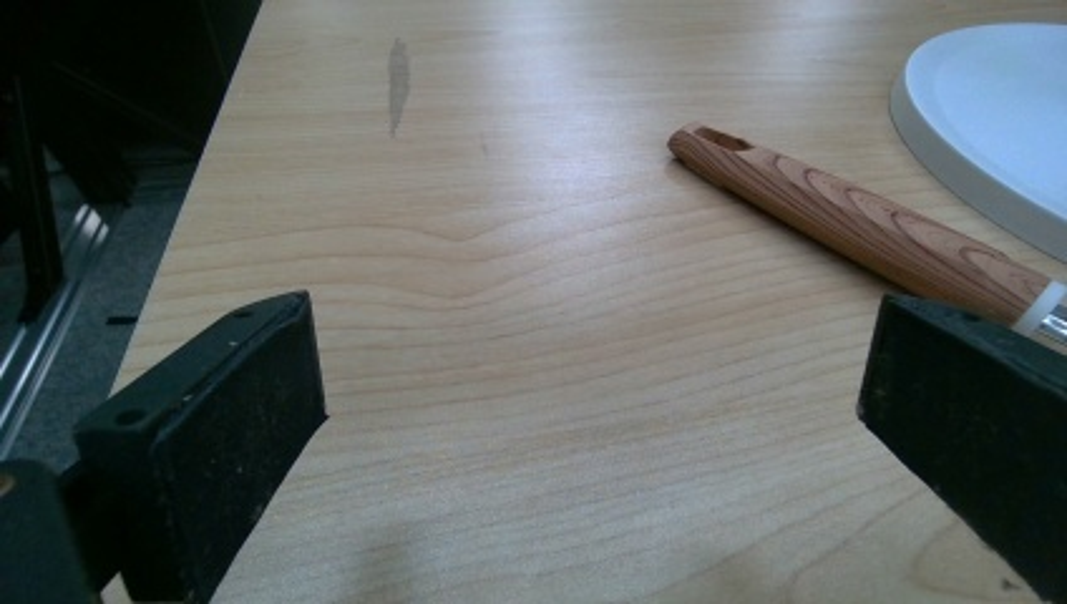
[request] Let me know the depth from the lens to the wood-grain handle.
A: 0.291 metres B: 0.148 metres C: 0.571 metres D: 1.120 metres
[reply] B
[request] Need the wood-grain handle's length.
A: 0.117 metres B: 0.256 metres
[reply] A
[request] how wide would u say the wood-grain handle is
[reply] 0.020 metres.
